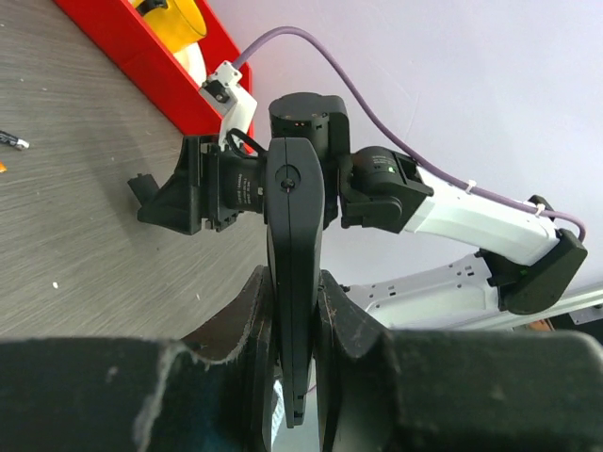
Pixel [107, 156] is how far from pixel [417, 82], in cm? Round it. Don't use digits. fifty-eight centimetres
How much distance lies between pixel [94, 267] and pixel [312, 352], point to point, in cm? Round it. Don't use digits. thirty centimetres
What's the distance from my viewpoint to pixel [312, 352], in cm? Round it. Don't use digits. twelve centimetres
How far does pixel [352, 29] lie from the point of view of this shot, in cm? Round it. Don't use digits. seventy-two centimetres
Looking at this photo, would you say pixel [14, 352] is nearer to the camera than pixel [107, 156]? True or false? true
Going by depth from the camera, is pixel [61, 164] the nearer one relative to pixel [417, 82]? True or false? true
